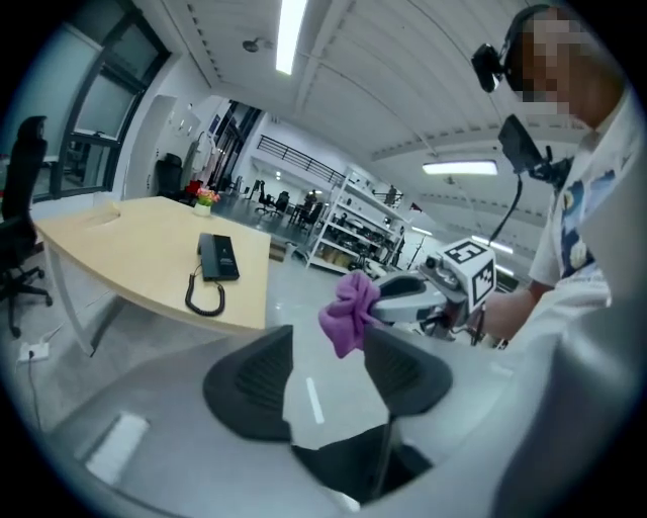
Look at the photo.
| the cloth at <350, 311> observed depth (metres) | 0.18 |
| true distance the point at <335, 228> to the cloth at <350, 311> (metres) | 2.87 |
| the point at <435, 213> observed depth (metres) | 3.80 |
